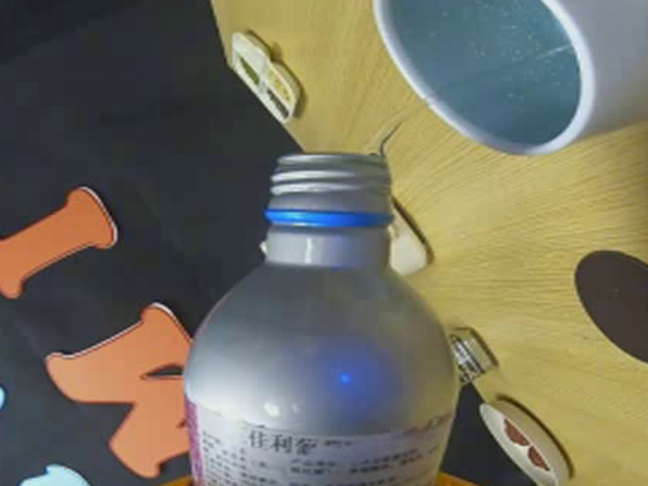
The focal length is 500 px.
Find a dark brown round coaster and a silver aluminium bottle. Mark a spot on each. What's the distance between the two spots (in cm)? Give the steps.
Dark brown round coaster: pixel (636, 308), depth ≈ 28.2 cm
Silver aluminium bottle: pixel (318, 379), depth ≈ 9.3 cm
Gap across the image ≈ 23.1 cm
Depth gap = 28.2 - 9.3 = 18.9 cm
Distance = √(gap across the image² + depth gap²) = √(23.1² + 18.9²) = 29.8 cm
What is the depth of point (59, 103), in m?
0.72
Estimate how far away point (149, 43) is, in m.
0.70
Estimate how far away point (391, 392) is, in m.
0.10
